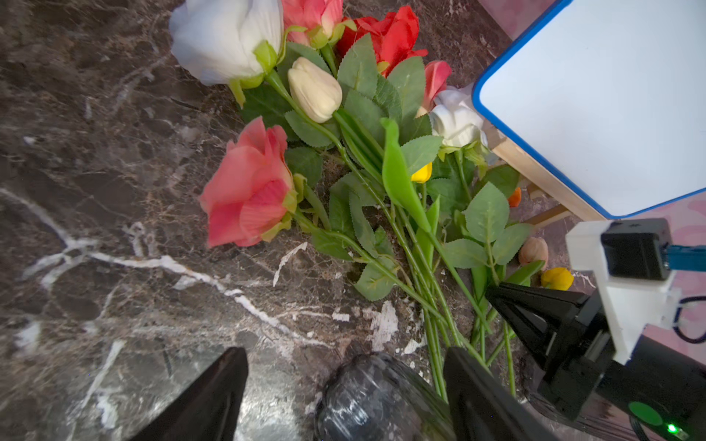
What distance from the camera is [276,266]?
0.655ft

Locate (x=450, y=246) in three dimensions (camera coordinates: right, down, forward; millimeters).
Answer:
(109, 25, 255)

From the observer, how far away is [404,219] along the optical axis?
238 millimetres

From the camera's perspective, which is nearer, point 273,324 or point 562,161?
point 273,324

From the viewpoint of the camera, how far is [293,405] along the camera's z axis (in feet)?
0.655

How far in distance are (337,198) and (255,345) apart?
127 mm

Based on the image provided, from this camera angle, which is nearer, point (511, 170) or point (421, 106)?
point (421, 106)

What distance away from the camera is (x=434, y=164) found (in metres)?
0.250

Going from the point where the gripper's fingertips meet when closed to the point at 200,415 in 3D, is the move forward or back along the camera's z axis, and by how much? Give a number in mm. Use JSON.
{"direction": "back", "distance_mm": 30}

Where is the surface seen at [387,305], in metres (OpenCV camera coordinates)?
(0.043, 0.081, 0.249)

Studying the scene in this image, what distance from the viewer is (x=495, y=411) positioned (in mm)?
69

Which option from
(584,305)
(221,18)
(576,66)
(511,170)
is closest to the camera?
(221,18)

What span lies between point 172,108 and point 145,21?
0.056 meters

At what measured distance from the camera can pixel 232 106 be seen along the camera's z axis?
19.1 cm

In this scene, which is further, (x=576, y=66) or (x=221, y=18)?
(x=576, y=66)

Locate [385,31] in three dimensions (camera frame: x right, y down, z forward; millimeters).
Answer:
(34, -149, 209)

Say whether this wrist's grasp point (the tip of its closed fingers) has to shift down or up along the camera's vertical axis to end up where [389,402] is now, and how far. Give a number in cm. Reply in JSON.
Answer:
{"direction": "down", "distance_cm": 6.6}

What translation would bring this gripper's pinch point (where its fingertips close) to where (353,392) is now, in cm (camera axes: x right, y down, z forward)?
(0.6, 7.2, 9.3)

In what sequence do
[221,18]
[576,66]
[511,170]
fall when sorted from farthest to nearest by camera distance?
1. [511,170]
2. [576,66]
3. [221,18]

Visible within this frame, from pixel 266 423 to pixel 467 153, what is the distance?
0.272 metres

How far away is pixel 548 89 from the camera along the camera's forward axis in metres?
0.182

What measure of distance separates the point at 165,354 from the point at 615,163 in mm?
391

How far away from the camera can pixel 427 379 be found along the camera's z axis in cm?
26.8

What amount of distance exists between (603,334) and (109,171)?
0.367 meters

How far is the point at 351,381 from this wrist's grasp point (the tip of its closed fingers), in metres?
0.121

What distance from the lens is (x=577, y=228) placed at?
0.185m

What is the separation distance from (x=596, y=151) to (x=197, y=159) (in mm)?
329
